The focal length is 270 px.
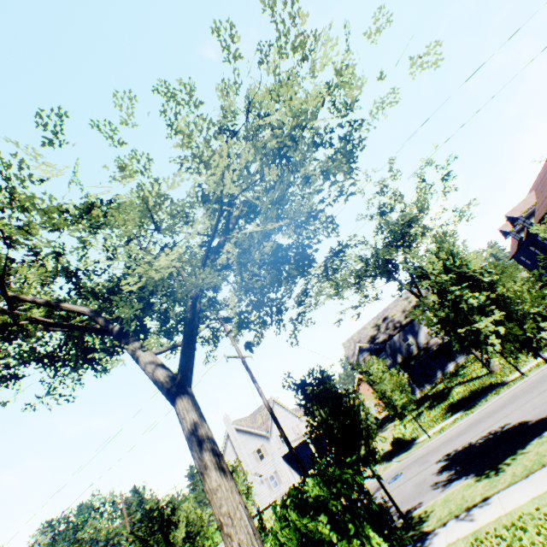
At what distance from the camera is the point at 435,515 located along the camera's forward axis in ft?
29.6

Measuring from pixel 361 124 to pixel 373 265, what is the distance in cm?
2805

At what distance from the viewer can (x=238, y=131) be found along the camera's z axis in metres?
4.70

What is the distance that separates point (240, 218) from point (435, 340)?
3395 centimetres

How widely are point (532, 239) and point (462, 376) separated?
81.0ft

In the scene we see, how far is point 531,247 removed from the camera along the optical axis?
130 feet

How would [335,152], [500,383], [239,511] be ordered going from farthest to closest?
[500,383], [335,152], [239,511]

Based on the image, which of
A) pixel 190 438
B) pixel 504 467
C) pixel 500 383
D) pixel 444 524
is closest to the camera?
pixel 190 438

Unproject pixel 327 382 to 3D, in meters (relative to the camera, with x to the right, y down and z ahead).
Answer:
(2.34, 4.70, 11.80)

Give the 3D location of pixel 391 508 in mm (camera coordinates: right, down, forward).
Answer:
(5307, 10634, 12352)

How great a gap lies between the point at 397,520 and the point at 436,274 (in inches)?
389

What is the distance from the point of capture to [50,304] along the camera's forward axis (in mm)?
7070

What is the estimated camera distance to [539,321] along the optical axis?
8781mm

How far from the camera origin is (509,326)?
8.37 metres

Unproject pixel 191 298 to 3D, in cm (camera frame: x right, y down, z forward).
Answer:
(-163, 50, 541)

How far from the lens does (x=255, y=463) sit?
38.0 meters

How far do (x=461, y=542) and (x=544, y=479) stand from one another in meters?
2.70

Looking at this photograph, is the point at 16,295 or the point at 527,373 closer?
the point at 16,295

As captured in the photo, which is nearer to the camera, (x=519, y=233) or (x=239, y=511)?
(x=239, y=511)

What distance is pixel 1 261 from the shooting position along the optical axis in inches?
304

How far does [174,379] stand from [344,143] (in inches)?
237

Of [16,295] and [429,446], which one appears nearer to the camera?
[16,295]

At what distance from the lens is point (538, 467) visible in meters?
7.70
